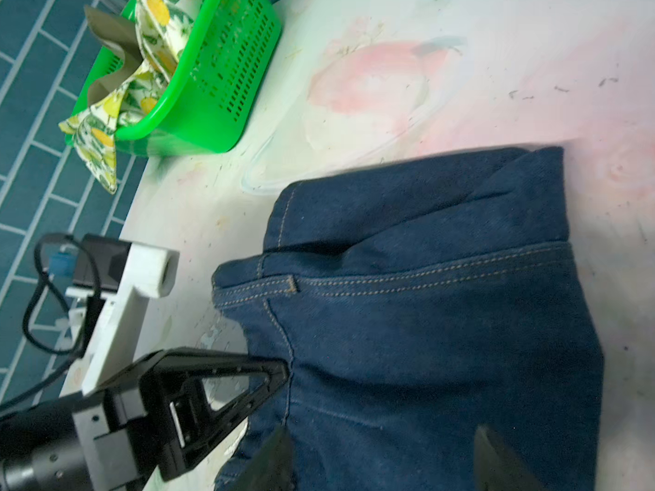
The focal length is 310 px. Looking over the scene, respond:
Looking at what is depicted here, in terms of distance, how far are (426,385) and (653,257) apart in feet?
0.434

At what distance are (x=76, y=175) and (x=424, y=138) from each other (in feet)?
2.014

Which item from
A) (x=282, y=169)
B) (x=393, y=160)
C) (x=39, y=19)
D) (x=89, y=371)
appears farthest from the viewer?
(x=39, y=19)

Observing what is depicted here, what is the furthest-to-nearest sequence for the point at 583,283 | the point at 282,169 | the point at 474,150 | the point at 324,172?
the point at 282,169
the point at 324,172
the point at 474,150
the point at 583,283

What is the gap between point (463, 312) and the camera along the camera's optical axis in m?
0.161

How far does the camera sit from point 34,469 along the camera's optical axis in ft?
0.589

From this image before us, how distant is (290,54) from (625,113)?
0.373 meters

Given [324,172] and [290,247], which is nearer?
[290,247]

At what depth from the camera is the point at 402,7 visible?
12.35 inches

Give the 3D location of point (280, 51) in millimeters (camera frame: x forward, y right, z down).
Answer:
(441, -58, -242)

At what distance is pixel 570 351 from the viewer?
136mm

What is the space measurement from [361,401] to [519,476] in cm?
12.7

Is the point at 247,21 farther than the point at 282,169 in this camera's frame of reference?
Yes

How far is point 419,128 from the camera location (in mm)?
253

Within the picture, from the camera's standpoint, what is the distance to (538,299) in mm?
145

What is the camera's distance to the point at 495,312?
0.154 m

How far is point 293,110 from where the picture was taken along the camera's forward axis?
378mm

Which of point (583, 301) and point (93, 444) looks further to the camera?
point (93, 444)

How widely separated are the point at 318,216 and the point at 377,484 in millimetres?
161

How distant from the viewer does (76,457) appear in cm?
17.9

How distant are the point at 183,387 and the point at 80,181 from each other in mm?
554

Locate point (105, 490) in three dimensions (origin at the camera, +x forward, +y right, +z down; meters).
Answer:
(0.165, -0.106, 0.111)

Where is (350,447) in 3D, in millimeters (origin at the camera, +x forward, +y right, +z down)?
(180, 15, 111)
